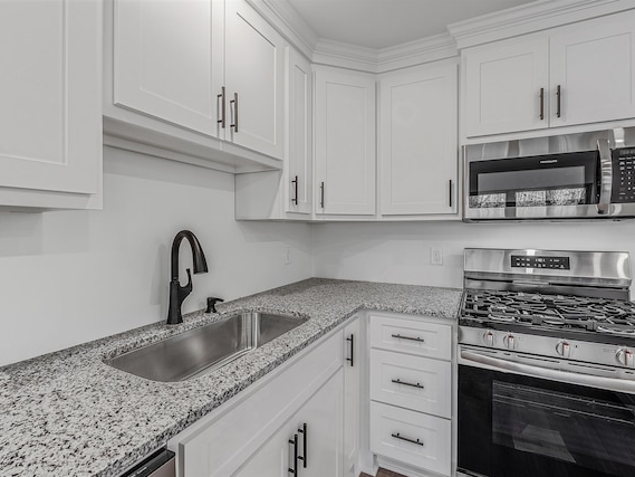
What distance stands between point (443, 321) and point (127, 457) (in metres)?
1.39

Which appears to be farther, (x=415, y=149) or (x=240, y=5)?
(x=415, y=149)

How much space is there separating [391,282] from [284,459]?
1.51 meters

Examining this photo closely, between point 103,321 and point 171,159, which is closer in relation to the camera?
point 103,321

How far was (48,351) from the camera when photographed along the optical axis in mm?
1087

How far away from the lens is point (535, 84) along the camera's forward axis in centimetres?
171

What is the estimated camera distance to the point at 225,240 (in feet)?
5.99

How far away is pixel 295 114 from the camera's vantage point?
1848 millimetres

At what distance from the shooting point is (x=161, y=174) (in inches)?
57.7

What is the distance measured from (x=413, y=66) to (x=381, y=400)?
6.38ft

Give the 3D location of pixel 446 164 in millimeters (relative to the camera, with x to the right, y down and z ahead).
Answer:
(752, -428, 1957)

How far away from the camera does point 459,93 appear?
6.32 feet

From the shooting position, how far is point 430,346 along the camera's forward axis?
1661mm

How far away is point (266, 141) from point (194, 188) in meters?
0.41

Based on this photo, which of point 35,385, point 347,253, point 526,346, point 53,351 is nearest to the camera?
point 35,385

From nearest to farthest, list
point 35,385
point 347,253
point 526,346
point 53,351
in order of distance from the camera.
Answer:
point 35,385, point 53,351, point 526,346, point 347,253

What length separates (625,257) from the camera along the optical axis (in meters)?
1.76

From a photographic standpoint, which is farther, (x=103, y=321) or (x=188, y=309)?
(x=188, y=309)

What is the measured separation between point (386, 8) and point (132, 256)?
168cm

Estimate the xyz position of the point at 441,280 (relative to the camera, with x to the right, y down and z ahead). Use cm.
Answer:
(83, 28, 226)

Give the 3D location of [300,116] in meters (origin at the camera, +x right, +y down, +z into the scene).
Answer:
(-0.09, -0.68, 1.90)

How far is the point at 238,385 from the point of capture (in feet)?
2.92

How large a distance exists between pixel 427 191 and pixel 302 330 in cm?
117
